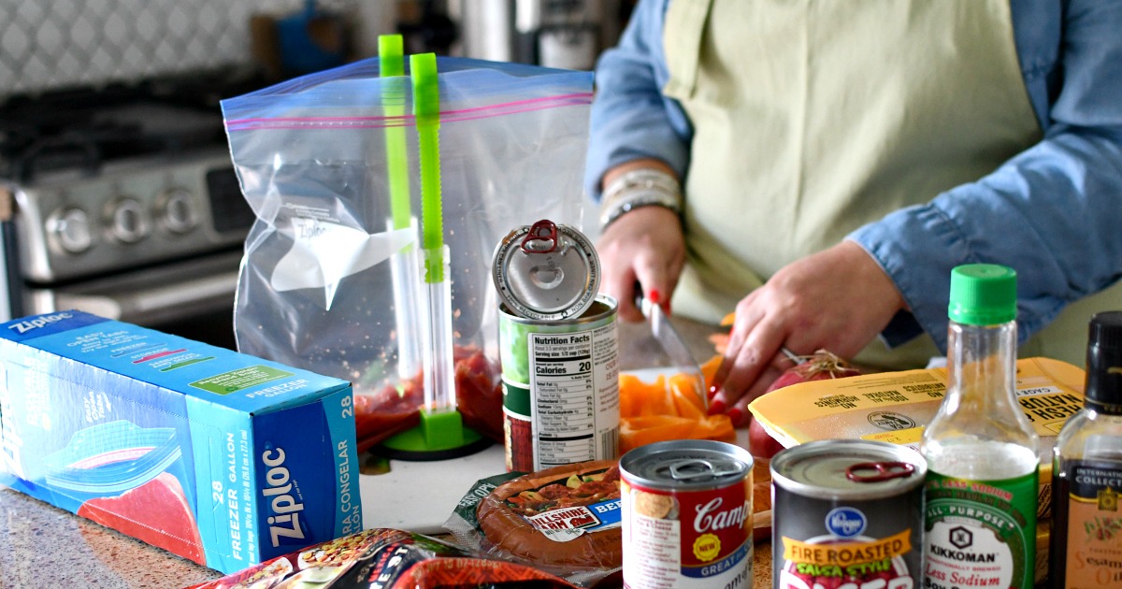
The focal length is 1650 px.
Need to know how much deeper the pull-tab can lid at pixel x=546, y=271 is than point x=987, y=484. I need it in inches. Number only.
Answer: 9.0
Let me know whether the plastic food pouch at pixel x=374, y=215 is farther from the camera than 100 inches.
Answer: no
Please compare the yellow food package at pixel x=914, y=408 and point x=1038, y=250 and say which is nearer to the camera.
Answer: yellow food package at pixel x=914, y=408
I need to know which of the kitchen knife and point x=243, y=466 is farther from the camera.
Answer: kitchen knife
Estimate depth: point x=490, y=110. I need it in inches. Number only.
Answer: 46.4
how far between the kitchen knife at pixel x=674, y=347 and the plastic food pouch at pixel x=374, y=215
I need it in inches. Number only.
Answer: 12.3
